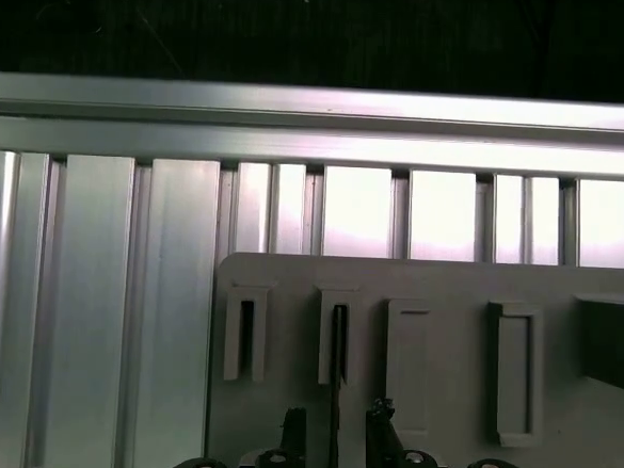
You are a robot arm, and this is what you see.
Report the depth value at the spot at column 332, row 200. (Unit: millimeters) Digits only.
193
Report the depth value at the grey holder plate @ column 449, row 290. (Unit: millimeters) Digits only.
185
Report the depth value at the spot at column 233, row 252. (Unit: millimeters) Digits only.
191
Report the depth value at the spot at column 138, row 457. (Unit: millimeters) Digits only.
181
